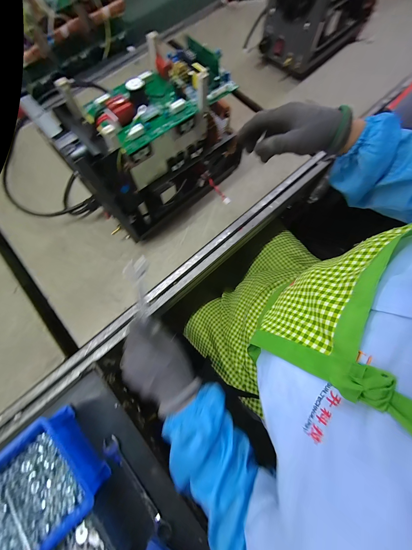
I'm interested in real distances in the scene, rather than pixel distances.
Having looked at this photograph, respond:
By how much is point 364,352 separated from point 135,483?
16.47 inches

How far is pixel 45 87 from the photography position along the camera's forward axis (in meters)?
0.561

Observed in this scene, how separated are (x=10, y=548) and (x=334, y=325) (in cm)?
55.5

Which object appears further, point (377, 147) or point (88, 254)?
point (88, 254)

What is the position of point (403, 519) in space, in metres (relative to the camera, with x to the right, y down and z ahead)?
(0.104, 0.128, 0.106)

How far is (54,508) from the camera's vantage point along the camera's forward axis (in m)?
0.314

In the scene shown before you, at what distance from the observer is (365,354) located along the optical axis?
16.8 cm

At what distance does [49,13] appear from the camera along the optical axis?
47.5cm

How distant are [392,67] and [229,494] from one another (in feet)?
3.797

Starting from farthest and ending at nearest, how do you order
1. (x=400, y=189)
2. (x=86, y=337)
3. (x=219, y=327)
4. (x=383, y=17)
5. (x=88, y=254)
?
(x=383, y=17)
(x=219, y=327)
(x=88, y=254)
(x=86, y=337)
(x=400, y=189)

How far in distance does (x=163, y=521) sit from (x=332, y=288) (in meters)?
0.446

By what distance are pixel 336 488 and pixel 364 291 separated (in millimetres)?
152

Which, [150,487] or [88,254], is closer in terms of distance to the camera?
[150,487]

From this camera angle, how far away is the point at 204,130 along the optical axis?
0.355 metres

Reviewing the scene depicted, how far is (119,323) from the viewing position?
0.421 metres

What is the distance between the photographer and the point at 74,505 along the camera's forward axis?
31.1 cm

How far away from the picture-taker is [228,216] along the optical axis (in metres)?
0.473

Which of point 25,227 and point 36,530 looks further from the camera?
point 25,227

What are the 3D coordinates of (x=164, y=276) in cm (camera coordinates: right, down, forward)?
(-9.2, 0.3, 45.2)

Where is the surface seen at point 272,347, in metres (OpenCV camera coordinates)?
(0.079, 0.086, 0.241)

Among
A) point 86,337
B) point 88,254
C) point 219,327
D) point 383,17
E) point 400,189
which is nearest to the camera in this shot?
point 400,189

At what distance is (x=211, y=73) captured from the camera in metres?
0.341

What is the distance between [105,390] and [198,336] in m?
0.244
